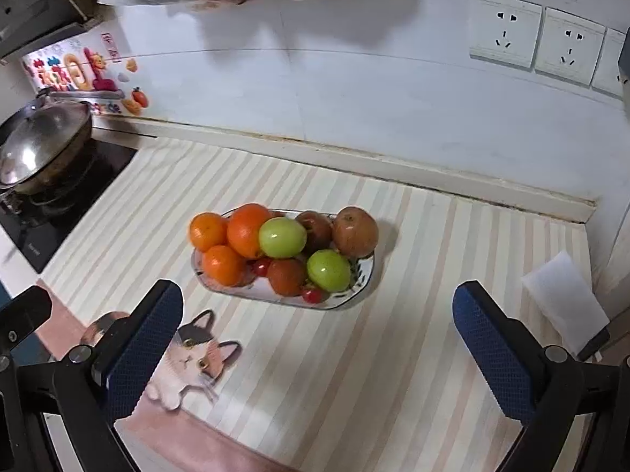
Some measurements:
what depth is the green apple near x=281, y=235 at 41.4 cm
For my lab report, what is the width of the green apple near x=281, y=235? 6.2 cm
